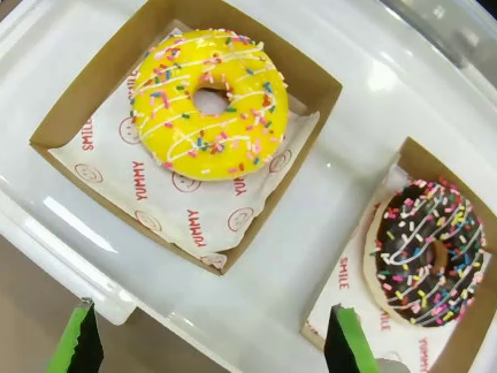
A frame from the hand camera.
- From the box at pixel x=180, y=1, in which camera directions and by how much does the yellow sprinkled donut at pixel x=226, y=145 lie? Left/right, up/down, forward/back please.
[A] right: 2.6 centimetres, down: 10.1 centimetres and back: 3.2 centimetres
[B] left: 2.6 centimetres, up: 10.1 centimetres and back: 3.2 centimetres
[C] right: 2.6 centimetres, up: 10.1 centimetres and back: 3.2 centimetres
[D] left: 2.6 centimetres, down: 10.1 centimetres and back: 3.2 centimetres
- A
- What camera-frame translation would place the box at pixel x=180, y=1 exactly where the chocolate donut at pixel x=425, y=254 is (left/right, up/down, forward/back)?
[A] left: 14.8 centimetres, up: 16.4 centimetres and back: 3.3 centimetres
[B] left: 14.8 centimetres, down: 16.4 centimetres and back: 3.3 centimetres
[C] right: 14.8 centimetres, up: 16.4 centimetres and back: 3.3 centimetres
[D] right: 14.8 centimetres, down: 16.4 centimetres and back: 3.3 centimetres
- D
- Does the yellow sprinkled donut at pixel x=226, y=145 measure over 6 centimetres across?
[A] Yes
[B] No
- A
